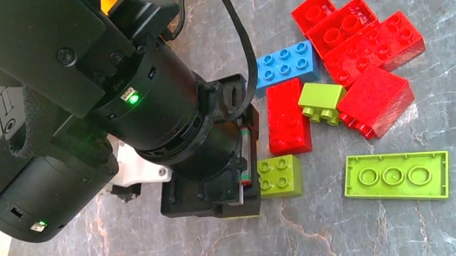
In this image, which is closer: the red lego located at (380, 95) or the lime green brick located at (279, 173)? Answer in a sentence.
Comparing the red lego located at (380, 95) with the lime green brick located at (279, 173), the nearer to the camera is the red lego.
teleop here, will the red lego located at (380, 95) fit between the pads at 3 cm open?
nope
